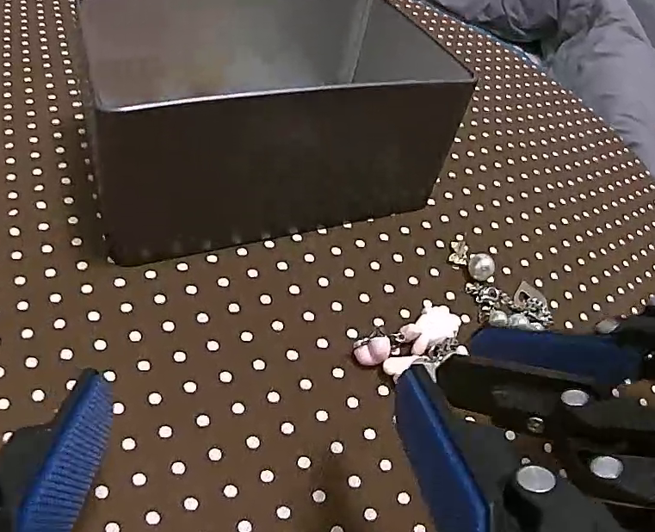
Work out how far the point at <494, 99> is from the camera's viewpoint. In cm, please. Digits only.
33.2
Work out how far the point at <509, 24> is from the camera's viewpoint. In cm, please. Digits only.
111.8
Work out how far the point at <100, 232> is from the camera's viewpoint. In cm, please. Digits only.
18.8
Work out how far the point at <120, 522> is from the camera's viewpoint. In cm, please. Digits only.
12.5
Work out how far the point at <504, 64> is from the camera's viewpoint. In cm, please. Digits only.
37.7
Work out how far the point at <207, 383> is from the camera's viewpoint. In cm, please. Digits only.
16.0
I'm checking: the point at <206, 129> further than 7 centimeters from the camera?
Yes
